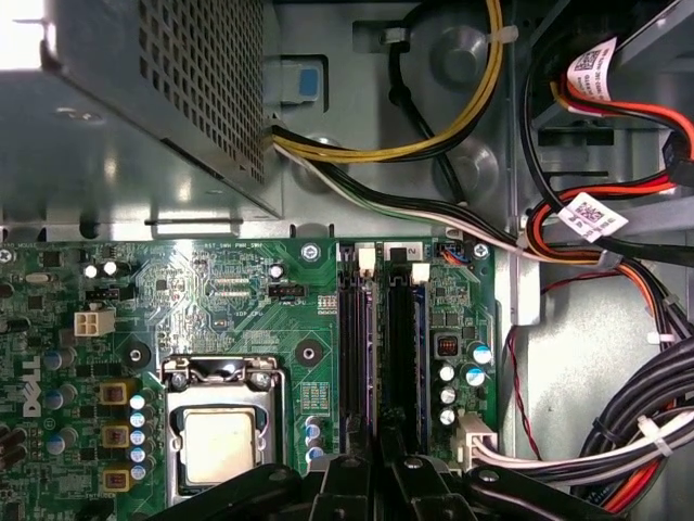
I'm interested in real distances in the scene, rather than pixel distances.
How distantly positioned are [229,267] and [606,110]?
0.147m

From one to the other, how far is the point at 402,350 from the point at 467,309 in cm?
3.6

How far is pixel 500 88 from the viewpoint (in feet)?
0.624

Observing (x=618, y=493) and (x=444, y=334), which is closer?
(x=618, y=493)

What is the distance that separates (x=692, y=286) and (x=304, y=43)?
0.211 meters

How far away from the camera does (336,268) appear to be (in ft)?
0.583

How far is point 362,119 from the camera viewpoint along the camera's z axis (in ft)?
0.635

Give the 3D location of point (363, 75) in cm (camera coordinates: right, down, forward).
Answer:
(0.8, -8.6, 19.4)

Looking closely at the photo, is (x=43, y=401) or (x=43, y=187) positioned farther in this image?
(x=43, y=401)

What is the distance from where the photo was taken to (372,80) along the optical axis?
0.635ft

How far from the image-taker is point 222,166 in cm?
10.6

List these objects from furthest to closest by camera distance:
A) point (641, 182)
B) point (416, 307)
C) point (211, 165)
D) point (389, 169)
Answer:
1. point (389, 169)
2. point (416, 307)
3. point (641, 182)
4. point (211, 165)

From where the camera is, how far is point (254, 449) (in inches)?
7.03

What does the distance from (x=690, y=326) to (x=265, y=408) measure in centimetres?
15.7

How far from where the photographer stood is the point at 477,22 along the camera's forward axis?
192mm

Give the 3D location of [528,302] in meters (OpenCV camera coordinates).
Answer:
(0.081, 0.016, 0.189)

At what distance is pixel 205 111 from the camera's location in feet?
0.306

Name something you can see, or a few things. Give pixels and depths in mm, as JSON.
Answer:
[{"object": "green circuit board", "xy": [218, 294], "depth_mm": 184}, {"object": "square silver processor", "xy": [222, 445], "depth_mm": 179}]
